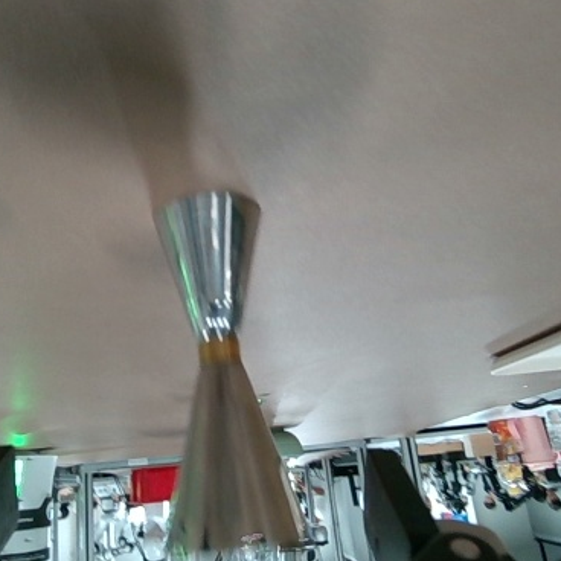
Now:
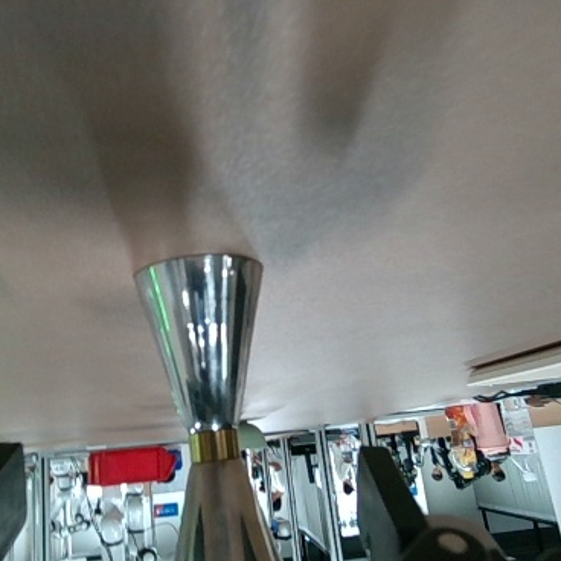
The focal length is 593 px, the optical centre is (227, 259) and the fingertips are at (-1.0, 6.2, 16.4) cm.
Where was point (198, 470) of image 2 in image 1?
[207, 376]
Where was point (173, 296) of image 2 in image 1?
[185, 232]
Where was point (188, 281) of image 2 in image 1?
[196, 213]
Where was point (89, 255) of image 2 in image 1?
[112, 189]
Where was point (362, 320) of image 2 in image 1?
[370, 283]
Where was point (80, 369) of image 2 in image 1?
[114, 338]
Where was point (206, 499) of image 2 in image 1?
[211, 408]
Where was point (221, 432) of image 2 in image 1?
[225, 339]
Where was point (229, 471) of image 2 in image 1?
[234, 381]
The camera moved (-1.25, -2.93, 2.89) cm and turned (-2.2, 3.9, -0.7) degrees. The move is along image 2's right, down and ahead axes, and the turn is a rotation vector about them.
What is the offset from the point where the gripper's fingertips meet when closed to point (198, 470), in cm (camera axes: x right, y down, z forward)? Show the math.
In image 1: (207, 376)
Lens distortion: small
With the camera's turn undone = (207, 376) rotated by (2.2, -3.9, 0.7) degrees = (165, 352)
Parallax in y = 352 - 470 = -118 px
Pixels from centre = 352 - 259 = 93 px
Depth = (focal length * move down - pixels from centre * move ahead) / parallax = (593 * (-2.93) - 93 * 2.89) / (-118) = (-1737.49 - 268.77) / (-118) = -2006.26 / (-118) = 17.0 cm
Right of the camera = (x - centre x) * depth / focal length = (198 - 227) * 17.0 / 593 = -0.8 cm
Down from the camera = (y - centre y) * depth / focal length = (470 - 259) * 17.0 / 593 = 6.0 cm
From the fingertips = (right, down, depth) - fingertips = (-0.8, 6.0, 17.0) - (-1.0, 6.2, 16.4) = (0.2, -0.2, 0.6) cm
Is that point where the fingertips would close? maybe
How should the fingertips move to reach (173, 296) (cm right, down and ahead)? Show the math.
In image 1: (185, 232)
Lens distortion: small
With the camera's turn undone = (185, 232) rotated by (2.2, -3.9, 0.7) degrees = (144, 208)
Parallax in y = 208 - 296 = -88 px
Pixels from centre = 208 - 259 = -51 px
Depth = (focal length * move down - pixels from centre * move ahead) / parallax = (593 * (-2.93) - (-51) * 2.89) / (-88) = (-1737.49 - (-147.39)) / (-88) = -1590.1 / (-88) = 18.1 cm
Right of the camera = (x - centre x) * depth / focal length = (173 - 227) * 18.1 / 593 = -1.6 cm
Down from the camera = (y - centre y) * depth / focal length = (296 - 259) * 18.1 / 593 = 1.1 cm
From the fingertips = (right, down, depth) - fingertips = (-1.6, 1.1, 18.1) - (-1.0, 6.2, 16.4) = (-0.6, -5.1, 1.7) cm
Is that point where the fingertips would close? no
